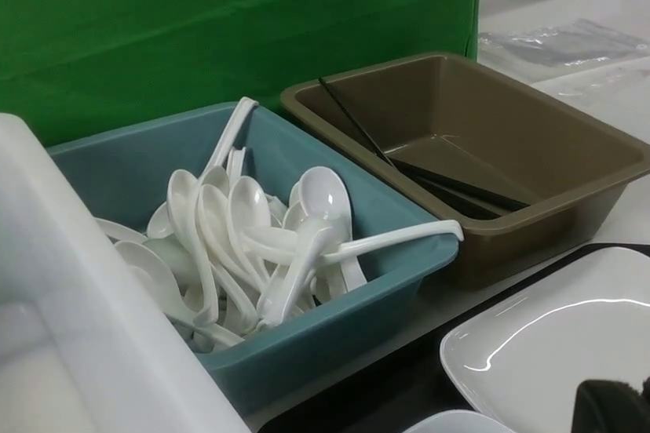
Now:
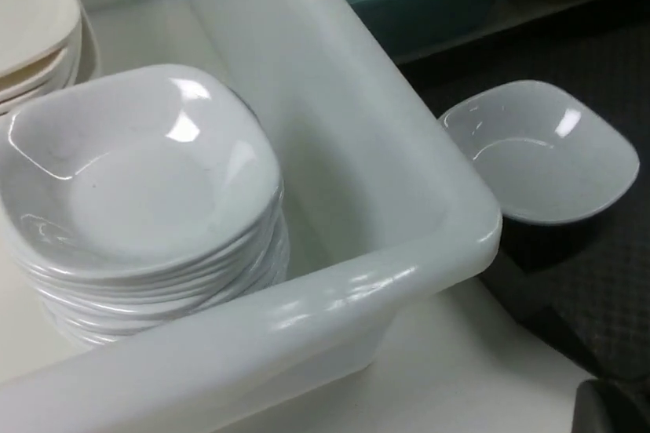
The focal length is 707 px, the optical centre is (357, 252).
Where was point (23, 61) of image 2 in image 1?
out of view
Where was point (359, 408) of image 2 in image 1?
out of view
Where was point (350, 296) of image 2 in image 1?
out of view
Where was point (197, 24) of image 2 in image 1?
[69, 382]
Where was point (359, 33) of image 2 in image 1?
out of view
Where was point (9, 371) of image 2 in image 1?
out of view
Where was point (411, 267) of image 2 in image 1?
out of view
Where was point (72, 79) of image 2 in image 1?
out of view
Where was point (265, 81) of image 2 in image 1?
out of view
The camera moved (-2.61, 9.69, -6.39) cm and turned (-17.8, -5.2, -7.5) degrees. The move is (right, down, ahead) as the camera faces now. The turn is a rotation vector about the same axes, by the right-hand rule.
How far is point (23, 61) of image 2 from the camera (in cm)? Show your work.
In image 1: out of view, so can't triangulate
Estimated depth ≈ 42.9 cm
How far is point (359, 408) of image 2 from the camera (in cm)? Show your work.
In image 1: out of view, so can't triangulate
Estimated depth ≈ 40.2 cm
